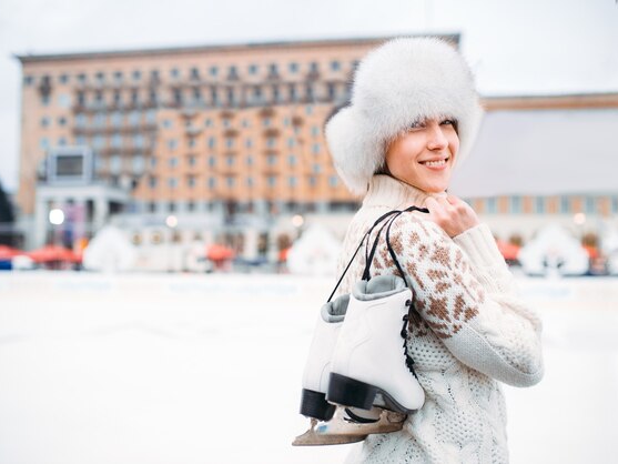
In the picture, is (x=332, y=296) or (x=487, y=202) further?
(x=487, y=202)

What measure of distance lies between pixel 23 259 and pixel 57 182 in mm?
18833

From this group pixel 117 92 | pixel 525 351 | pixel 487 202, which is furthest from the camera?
pixel 117 92

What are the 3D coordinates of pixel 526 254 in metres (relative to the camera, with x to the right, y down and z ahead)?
(4.83, 0.50, 12.93)

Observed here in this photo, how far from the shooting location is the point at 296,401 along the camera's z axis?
3.59 meters

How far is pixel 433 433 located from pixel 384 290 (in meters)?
0.23

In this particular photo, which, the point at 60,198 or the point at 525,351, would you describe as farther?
the point at 60,198

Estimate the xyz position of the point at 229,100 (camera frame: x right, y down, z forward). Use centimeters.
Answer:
(-572, -941, 4178)

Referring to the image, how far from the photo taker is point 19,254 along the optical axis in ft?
64.8

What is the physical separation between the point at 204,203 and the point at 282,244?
809cm

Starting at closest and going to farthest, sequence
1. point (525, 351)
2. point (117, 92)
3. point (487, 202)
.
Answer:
point (525, 351), point (487, 202), point (117, 92)

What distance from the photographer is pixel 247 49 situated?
41.6 metres

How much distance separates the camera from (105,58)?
43.3 m

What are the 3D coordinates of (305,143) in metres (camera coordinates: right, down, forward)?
(-0.23, -6.13, 40.53)

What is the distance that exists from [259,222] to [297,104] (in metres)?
9.12

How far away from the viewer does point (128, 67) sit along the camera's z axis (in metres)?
42.9

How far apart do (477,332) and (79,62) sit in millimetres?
48270

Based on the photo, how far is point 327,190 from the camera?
40.1 meters

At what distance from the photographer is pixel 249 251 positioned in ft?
123

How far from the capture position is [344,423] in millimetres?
937

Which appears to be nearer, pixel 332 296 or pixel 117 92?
pixel 332 296

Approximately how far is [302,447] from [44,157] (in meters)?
45.2

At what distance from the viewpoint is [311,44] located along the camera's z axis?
133 feet
